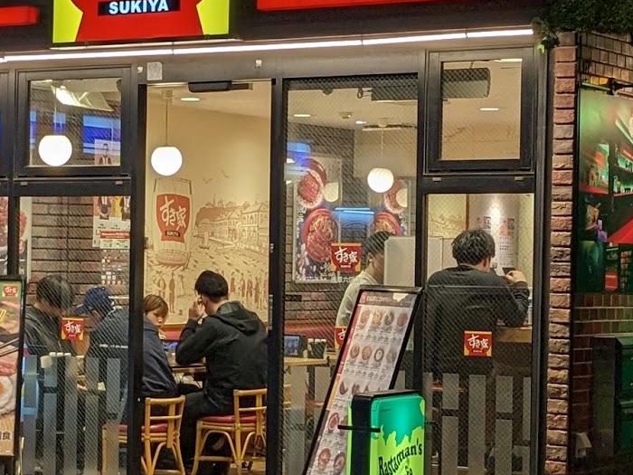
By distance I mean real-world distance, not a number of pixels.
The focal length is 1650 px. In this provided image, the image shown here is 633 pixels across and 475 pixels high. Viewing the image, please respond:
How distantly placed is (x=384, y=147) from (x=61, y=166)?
104 inches

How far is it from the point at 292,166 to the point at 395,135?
0.83 metres

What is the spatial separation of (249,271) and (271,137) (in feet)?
20.7

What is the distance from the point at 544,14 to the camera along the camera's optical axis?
10439 mm

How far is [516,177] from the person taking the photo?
1070cm

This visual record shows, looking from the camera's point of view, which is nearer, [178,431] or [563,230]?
[563,230]

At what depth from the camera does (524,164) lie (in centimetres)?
1070

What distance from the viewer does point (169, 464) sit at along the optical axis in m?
13.7

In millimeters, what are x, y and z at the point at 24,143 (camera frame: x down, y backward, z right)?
(-717, -12507, -2217)

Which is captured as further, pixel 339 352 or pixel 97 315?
pixel 97 315

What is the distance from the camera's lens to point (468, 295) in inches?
429

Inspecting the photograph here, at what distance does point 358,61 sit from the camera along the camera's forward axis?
11385 millimetres

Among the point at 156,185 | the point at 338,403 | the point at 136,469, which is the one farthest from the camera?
the point at 156,185

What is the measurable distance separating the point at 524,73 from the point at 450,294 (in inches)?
59.3

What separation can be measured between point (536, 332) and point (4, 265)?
4322 millimetres

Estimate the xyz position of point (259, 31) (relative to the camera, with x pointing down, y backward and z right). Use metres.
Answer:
(-1.41, -11.40, -0.40)

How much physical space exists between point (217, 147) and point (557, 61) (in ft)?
25.9

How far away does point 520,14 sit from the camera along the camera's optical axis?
10.6 metres

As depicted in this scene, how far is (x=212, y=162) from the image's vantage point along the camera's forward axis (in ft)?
59.0

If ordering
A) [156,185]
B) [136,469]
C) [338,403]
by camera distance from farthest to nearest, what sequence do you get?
1. [156,185]
2. [136,469]
3. [338,403]

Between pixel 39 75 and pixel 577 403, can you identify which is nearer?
pixel 577 403

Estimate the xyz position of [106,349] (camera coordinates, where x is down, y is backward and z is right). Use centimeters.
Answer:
(84, -1226, -157)

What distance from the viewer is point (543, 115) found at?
418 inches
